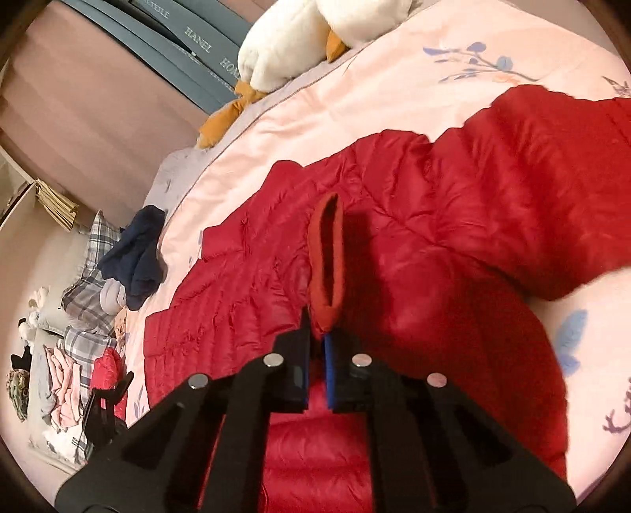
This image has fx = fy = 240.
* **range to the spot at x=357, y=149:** 21 cm
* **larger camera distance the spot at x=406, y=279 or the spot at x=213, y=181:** The spot at x=213, y=181
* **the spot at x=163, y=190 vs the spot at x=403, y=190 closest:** The spot at x=403, y=190
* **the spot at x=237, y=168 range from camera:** 44 cm
